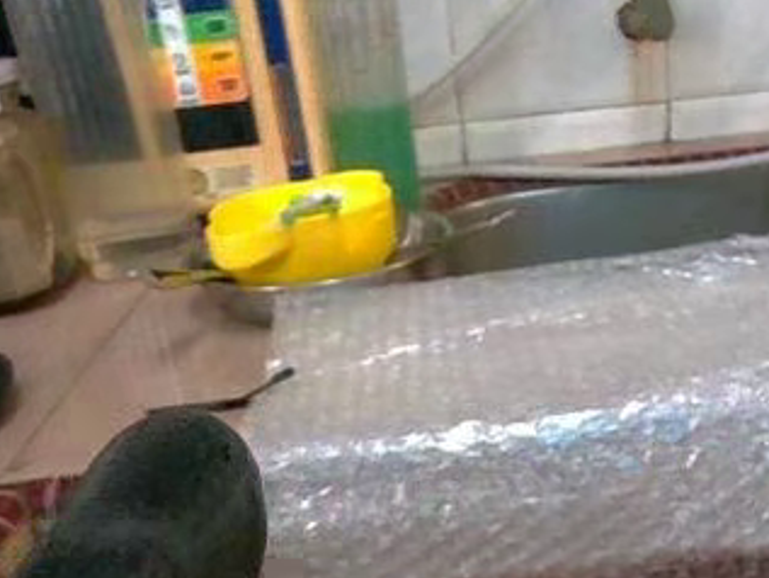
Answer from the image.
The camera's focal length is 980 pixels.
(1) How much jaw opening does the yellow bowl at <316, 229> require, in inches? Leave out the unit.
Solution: 2.0
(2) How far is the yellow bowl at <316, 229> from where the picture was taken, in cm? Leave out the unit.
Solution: 53.6
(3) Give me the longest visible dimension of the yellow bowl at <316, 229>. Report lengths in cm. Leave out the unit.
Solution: 10.7
